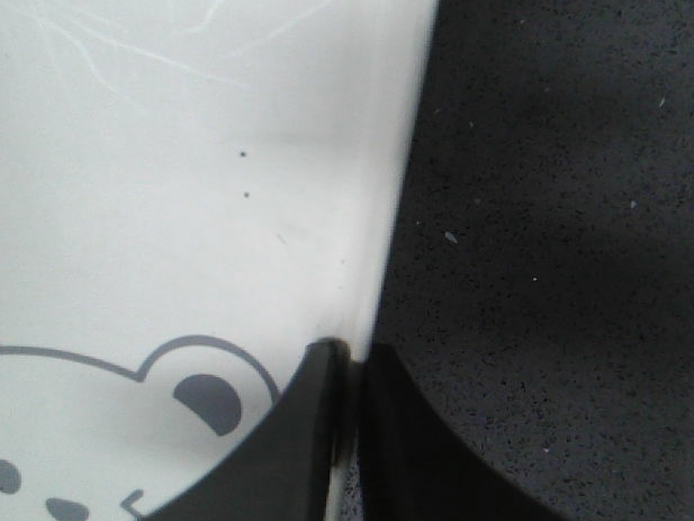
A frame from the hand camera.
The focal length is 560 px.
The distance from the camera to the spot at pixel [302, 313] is 13 centimeters.
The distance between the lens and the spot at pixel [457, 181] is 28 centimeters.
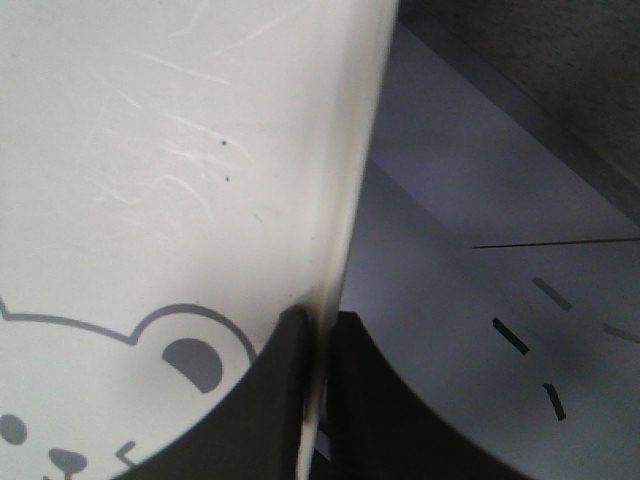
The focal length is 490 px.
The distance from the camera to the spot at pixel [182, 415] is 14 centimeters.
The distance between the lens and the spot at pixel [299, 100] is 11 centimeters.
